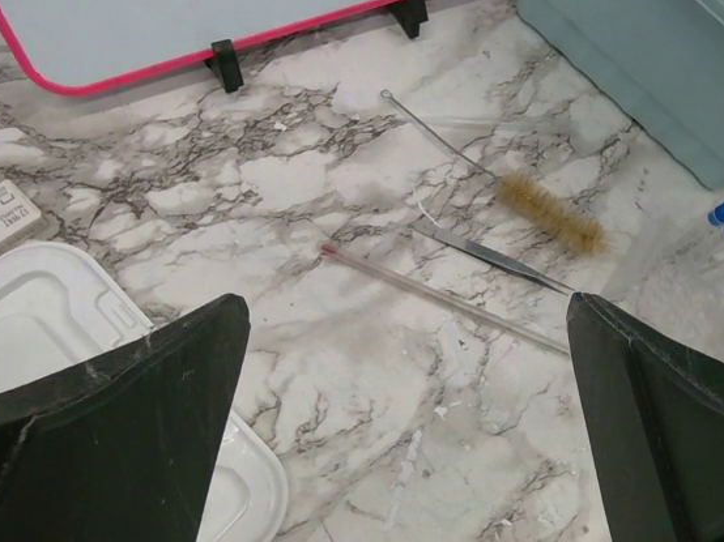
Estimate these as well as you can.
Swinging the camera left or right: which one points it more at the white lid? left
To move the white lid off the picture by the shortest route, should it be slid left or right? left
